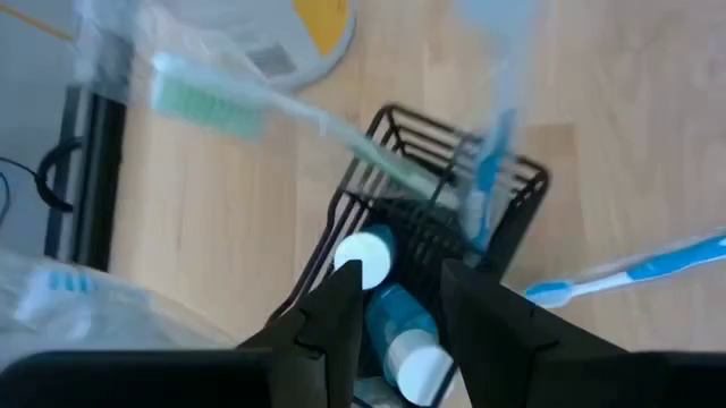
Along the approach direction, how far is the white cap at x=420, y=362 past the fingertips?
0.013m
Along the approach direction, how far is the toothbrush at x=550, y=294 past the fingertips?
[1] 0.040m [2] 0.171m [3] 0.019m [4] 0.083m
[4]
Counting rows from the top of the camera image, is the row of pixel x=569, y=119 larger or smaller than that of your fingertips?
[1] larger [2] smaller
[2]
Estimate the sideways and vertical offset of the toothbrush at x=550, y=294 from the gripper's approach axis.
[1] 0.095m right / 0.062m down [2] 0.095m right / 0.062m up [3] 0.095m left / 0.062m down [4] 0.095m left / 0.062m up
[1]
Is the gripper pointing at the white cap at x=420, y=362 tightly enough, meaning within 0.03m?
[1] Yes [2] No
[2]
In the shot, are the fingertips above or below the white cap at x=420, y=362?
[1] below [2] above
[2]
